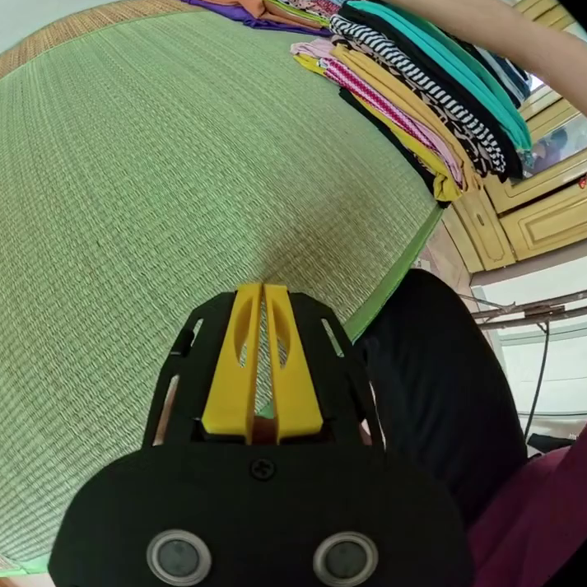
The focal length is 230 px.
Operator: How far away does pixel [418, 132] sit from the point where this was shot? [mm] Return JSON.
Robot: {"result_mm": 338}
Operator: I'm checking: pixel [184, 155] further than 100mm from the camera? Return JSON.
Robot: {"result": true}
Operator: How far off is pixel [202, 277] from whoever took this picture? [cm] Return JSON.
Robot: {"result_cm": 18.1}
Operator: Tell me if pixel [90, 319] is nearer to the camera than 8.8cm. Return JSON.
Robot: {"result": false}
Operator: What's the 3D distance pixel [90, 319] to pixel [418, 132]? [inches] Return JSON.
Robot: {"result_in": 21.6}
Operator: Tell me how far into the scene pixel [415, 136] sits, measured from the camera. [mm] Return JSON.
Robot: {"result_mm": 341}
